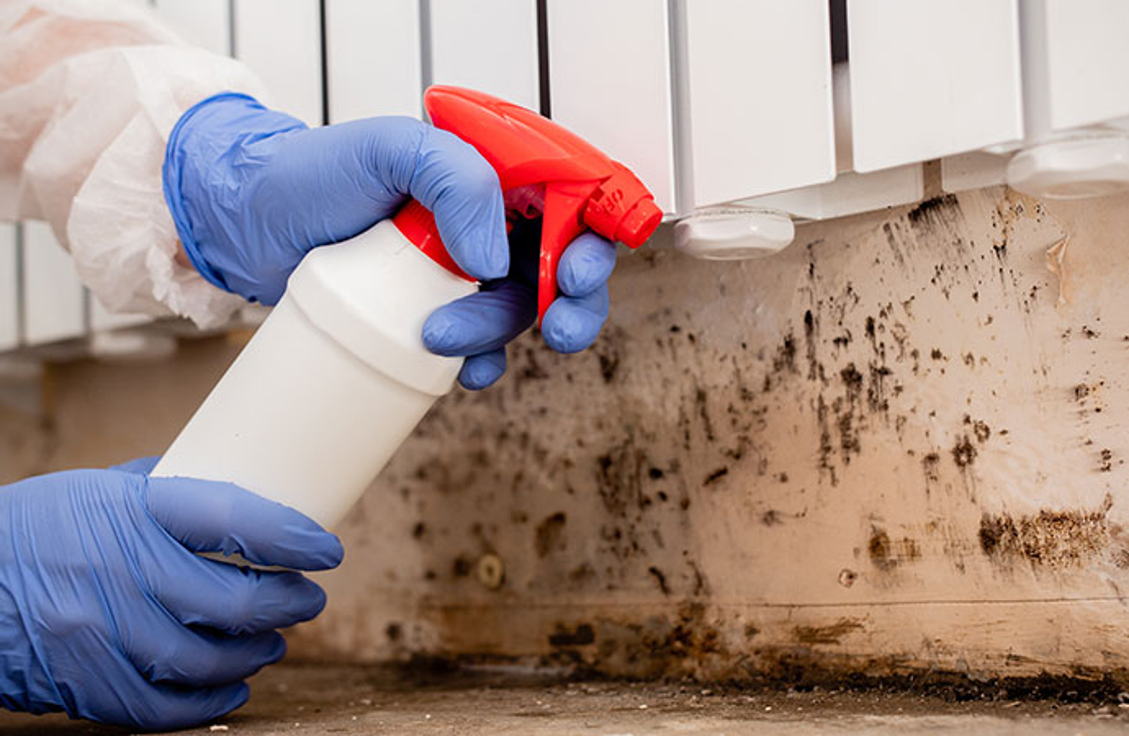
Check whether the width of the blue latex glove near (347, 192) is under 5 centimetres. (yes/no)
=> No.
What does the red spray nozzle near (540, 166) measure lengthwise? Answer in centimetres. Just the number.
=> 9.9
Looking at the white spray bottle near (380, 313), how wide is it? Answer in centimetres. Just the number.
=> 7.5
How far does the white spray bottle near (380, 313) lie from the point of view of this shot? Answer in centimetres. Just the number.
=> 58.3
